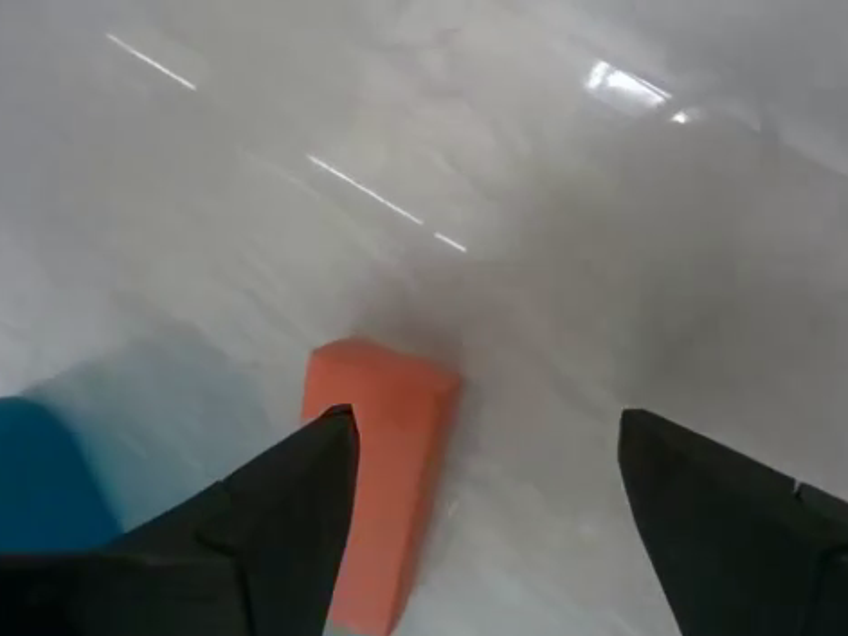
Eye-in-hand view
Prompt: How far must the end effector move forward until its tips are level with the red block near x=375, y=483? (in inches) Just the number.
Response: 0.4

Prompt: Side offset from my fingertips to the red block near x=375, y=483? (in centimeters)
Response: 2.4 to the left

